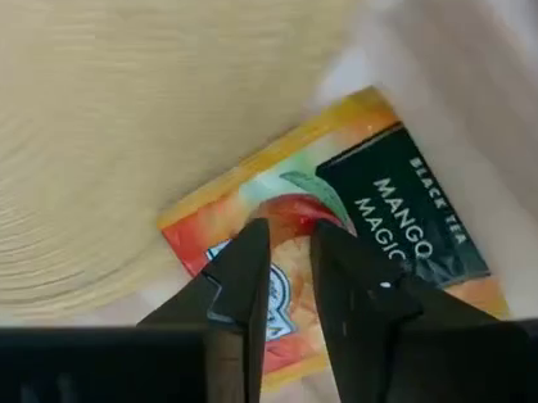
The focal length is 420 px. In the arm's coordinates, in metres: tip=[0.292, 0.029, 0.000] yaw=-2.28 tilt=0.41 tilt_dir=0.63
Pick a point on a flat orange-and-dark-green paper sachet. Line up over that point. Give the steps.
Flat orange-and-dark-green paper sachet: at (373, 188)
Spot straight below the gripper: (299, 238)
Gap right in the picture ≈ 0.018 m
Gap up in the picture ≈ 0.016 m
Picture right, in the arm's axes = (cos(yaw), sin(yaw)) = (cos(-2.28), sin(-2.28)) = (-0.651, -0.759)
Picture up, in the arm's axes = (-sin(yaw), cos(yaw)) = (0.759, -0.651)
Move = gap right × picture right + gap up × picture up = 0.018 × (-0.651, -0.759) + 0.016 × (0.759, -0.651) = (0.000, -0.024) m
New position = tip + move = (0.292, 0.029) + (0.000, -0.024) = (0.292, 0.005) m
Distance to move = √(0.000² + (-0.024)²) = 0.024 m
Already lined up (within 0.02 m)? 0.024 ≥ 0.02, so no
